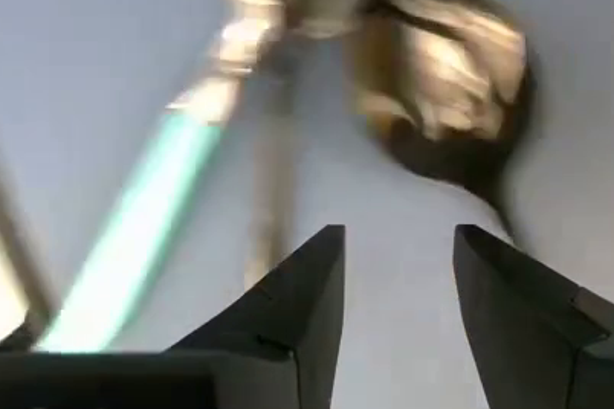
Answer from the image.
> From the camera's perspective on the wrist, up or down to point at the dark spoon at pixel (451, 77)?
up
> Is the teal handle at pixel (129, 231) further left than the gripper is?
yes
> Depth of the dark spoon at pixel (451, 77) from the viewer in cm? No need to be exact.
around 11 centimetres
